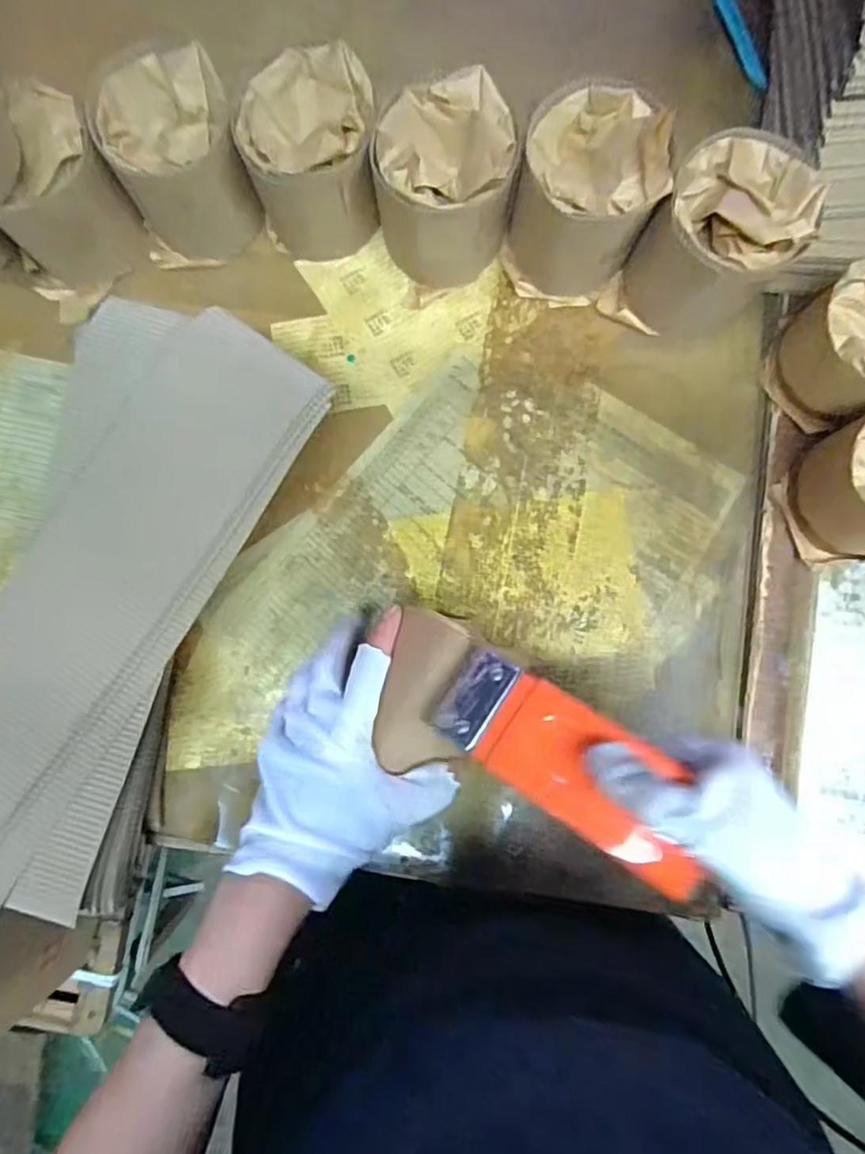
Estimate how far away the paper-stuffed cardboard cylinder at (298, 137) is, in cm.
46.0
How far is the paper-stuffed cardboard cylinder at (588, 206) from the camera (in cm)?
45.0
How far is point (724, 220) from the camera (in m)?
0.40
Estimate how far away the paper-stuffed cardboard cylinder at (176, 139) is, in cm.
46.7
